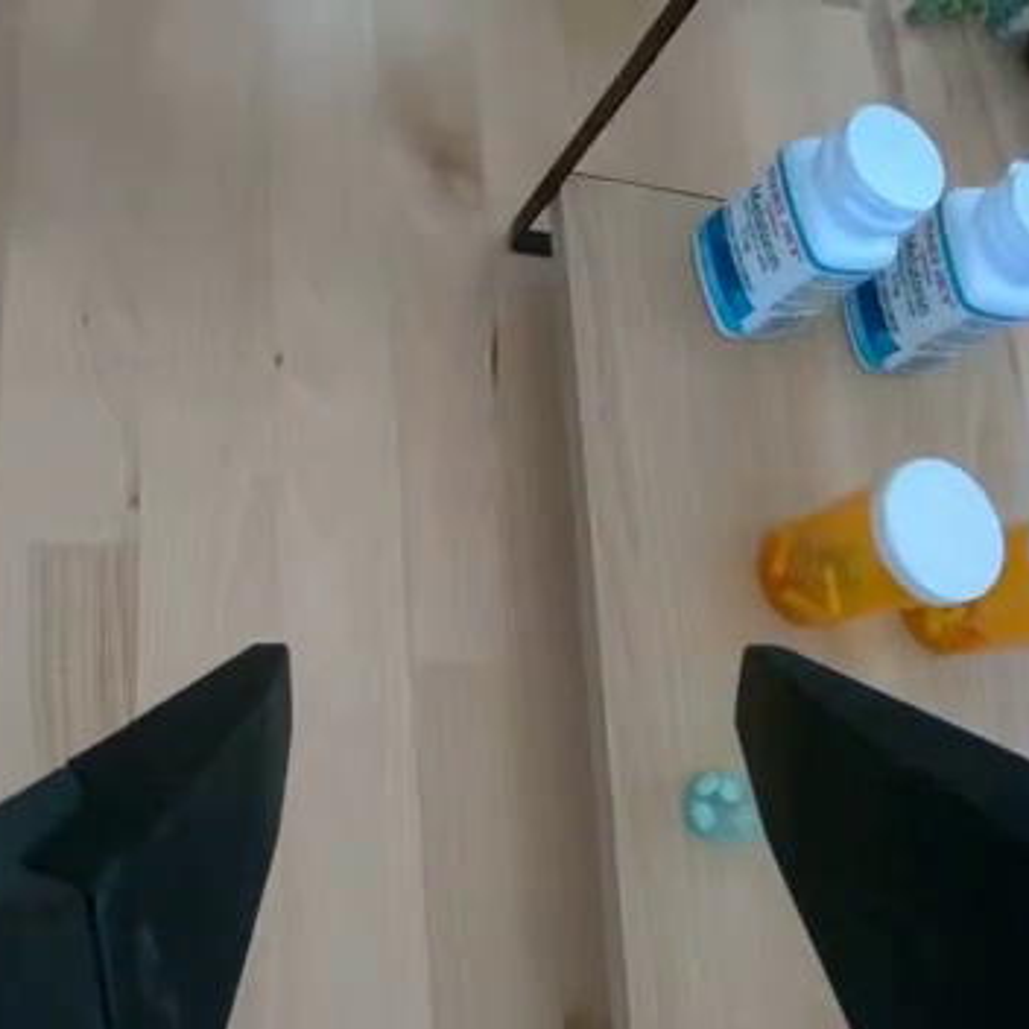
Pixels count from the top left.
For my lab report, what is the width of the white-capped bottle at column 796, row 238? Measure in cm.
5.1
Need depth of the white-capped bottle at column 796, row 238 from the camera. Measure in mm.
319
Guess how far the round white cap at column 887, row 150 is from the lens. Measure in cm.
29.8
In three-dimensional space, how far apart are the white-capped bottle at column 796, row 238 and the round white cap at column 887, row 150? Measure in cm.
3.7
